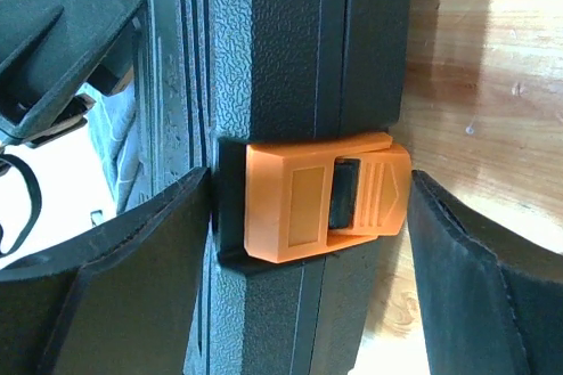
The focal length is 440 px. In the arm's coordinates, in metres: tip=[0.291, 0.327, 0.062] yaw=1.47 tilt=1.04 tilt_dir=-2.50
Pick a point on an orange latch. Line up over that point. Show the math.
Orange latch: at (290, 178)
Going straight down, the gripper lands at: (311, 181)
Offset right in the picture: about 0.018 m, ignoring height (the point only appears left of the landing spot because of the viewpoint)
Offset up in the picture: about 0.010 m
Picture right, in the arm's axes = (cos(yaw), sin(yaw)) = (cos(1.47), sin(1.47)) = (0.101, 0.995)
Picture up, in the arm's axes = (-sin(yaw), cos(yaw)) = (-0.995, 0.101)
Move = offset right * picture right + offset up * picture up = 0.018 * (0.101, 0.995) + 0.010 * (-0.995, 0.101) = (-0.008, 0.019) m
Goal = tip + move = (0.291, 0.327) + (-0.008, 0.019) = (0.283, 0.346) m
Distance to move = sqrt((-0.008)^2 + 0.019^2) = 0.021 m
Lined up before moving (within 0.02 m)? 0.021 >= 0.02, so no
